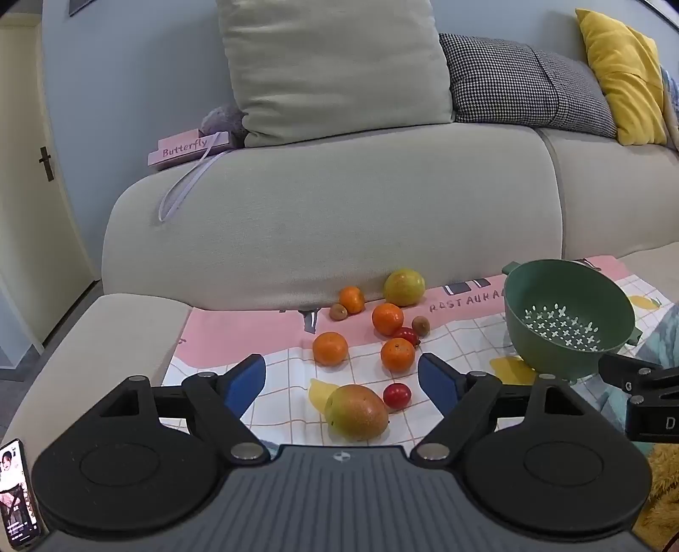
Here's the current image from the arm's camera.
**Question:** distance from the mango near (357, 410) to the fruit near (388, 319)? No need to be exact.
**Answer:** 163 millimetres

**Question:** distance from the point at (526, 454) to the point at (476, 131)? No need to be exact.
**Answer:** 608 millimetres

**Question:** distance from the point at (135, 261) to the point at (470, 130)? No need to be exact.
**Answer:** 699 millimetres

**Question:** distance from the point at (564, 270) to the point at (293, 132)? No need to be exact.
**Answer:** 505 millimetres

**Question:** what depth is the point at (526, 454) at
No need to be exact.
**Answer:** 53 millimetres

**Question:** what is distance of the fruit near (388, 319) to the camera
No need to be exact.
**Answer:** 437 millimetres

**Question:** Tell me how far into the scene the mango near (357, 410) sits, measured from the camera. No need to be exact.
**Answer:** 304 millimetres

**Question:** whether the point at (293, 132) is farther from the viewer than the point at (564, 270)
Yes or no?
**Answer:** Yes

